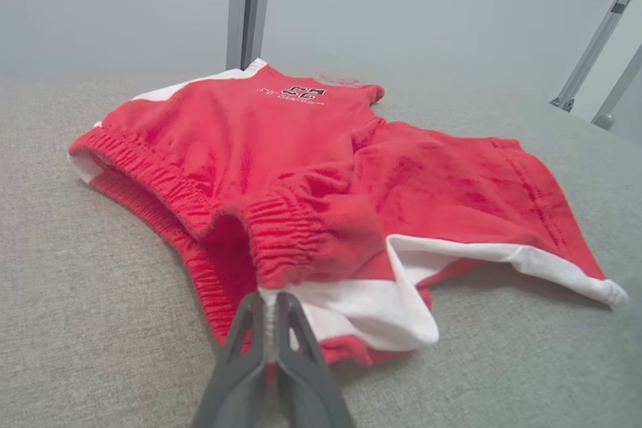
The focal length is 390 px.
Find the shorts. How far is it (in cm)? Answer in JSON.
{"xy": [316, 182], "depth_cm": 13.3}
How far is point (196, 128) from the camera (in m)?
0.237
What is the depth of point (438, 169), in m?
0.225
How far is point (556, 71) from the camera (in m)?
1.038
